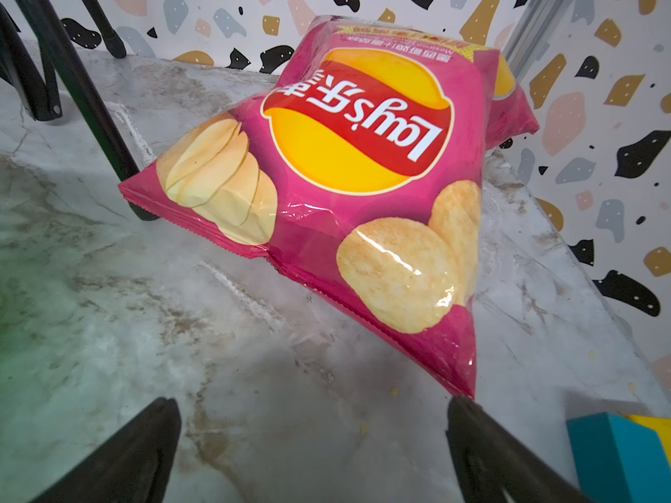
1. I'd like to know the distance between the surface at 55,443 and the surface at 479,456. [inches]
Somewhere around 6.6 in.
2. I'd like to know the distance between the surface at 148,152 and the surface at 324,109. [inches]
Somewhere around 7.0 in.
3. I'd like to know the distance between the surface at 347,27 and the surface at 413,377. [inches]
Somewhere around 8.4 in.
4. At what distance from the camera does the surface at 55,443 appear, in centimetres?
Estimated at 11.4 cm.
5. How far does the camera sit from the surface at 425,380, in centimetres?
Approximately 16.7 cm.
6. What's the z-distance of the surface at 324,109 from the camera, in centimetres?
Close to 14.4 cm.
